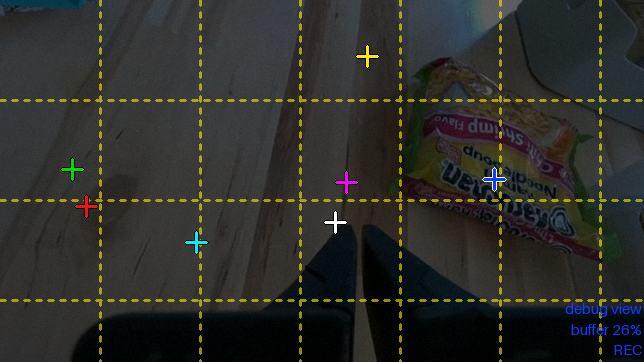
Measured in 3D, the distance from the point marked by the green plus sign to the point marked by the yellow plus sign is 0.196 m.
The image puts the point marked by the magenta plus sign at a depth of 0.205 m.
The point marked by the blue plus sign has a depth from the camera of 0.207 m.
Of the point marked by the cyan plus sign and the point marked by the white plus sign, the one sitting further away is the point marked by the white plus sign.
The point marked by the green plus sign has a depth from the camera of 0.154 m.
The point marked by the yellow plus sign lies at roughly 0.256 m from the camera.
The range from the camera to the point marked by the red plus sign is 0.151 m.
